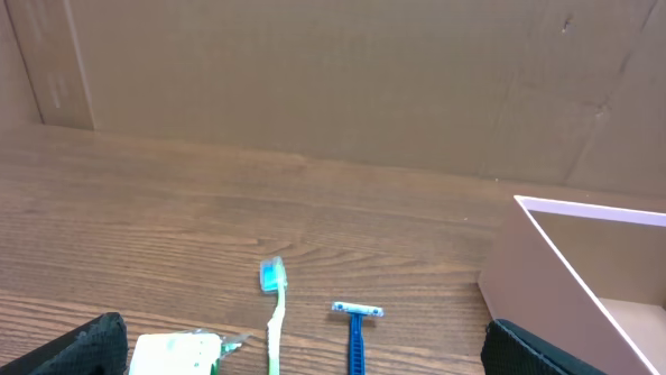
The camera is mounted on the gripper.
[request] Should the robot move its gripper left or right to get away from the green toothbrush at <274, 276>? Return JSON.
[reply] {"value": "right"}
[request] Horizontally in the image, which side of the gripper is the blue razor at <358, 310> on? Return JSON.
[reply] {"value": "right"}
